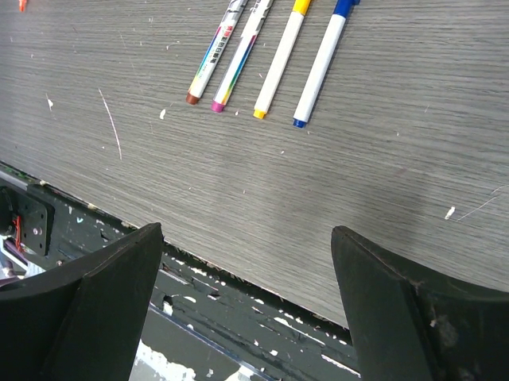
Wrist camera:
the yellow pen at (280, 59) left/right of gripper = right
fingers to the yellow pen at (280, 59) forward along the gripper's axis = 0.124 meters
